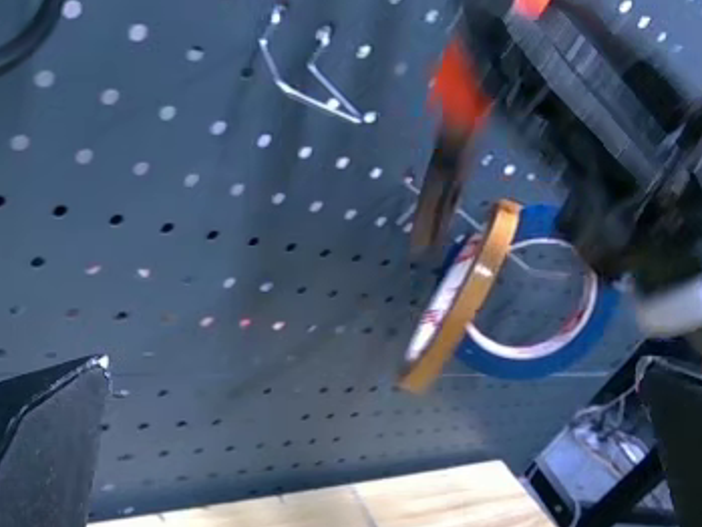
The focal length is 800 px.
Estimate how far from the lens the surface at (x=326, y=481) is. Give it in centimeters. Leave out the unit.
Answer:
55.3
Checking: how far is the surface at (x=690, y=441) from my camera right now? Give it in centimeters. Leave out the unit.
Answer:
9.7
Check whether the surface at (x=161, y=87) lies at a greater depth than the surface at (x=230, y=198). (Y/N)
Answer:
N
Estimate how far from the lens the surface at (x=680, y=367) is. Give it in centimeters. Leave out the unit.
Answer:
10.3
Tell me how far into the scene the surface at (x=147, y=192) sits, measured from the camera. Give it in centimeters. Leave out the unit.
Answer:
30.7
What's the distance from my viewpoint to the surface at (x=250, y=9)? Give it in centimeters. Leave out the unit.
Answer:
28.6
